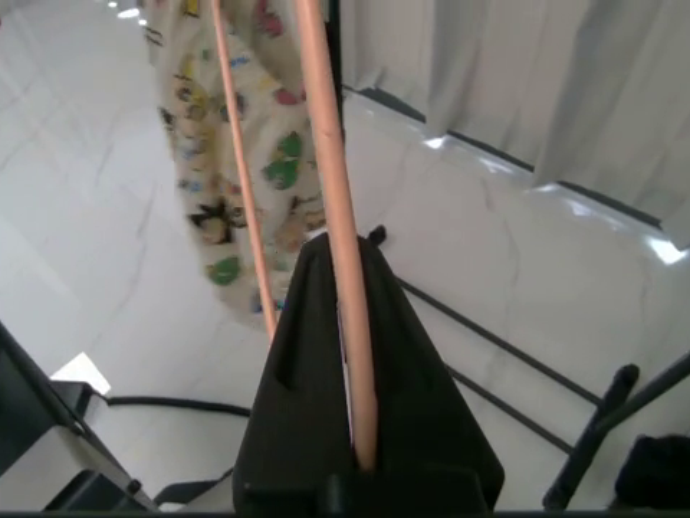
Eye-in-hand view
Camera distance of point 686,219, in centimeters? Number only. 132.5
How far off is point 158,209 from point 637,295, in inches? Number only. 57.2
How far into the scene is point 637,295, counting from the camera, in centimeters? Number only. 130.3
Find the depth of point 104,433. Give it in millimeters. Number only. 1103
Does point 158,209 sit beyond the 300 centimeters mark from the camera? No.
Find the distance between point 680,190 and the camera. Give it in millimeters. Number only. 1336
